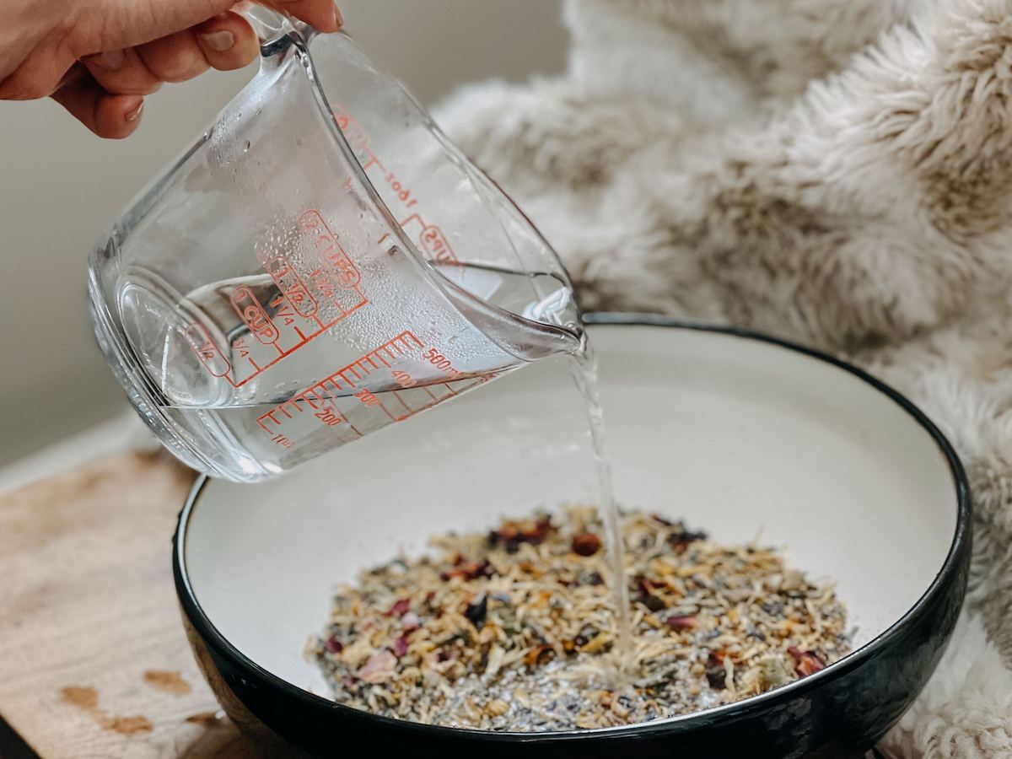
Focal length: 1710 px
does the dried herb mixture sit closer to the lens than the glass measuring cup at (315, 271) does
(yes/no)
no
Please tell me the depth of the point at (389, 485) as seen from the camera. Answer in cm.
around 60.4 cm
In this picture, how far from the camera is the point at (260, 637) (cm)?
around 52.9 cm
